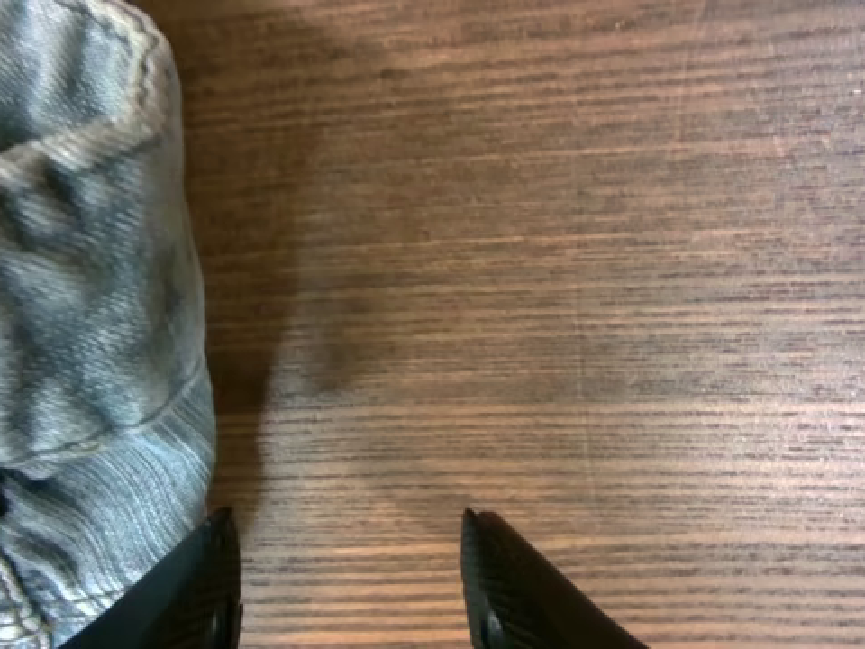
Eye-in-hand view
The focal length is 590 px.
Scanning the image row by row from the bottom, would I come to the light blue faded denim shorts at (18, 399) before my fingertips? No
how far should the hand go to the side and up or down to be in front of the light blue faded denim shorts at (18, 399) Left: 4.5 cm, then up: 3.0 cm
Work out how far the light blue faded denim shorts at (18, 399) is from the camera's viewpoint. About 7.6 cm
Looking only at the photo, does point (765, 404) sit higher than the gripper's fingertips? Yes
